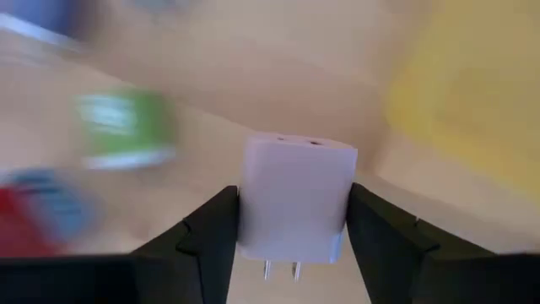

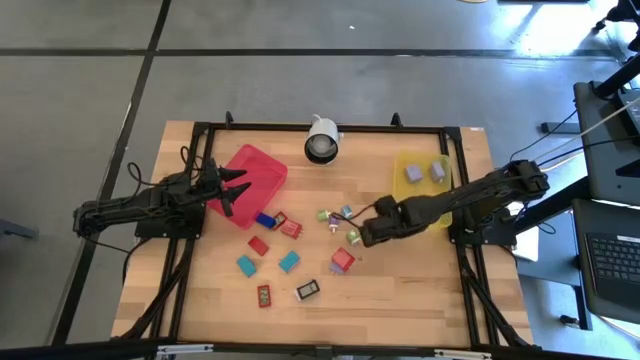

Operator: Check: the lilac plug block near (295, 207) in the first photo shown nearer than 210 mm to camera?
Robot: Yes.
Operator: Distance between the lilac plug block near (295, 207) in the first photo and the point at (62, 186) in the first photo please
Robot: 164 mm.
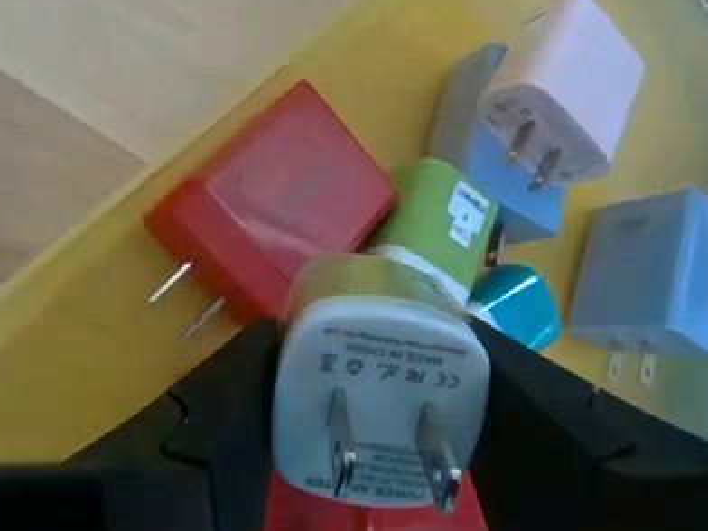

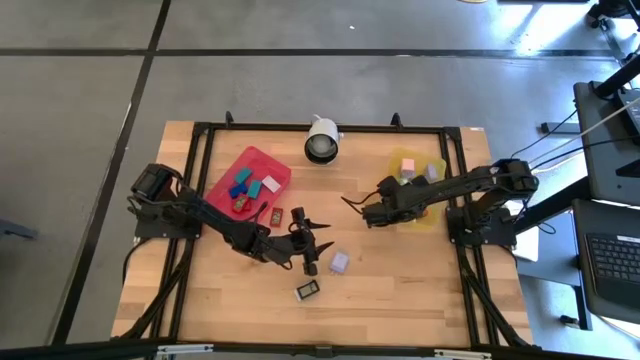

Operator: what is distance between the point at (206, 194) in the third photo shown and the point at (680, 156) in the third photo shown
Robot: 250 mm.
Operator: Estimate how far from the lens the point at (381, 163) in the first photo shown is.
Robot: 164 mm.
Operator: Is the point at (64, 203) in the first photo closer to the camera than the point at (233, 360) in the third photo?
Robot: No.
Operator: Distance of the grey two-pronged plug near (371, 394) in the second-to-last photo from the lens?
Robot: 84 mm.
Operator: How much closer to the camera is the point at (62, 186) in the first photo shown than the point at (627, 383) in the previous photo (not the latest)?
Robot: 86 mm.
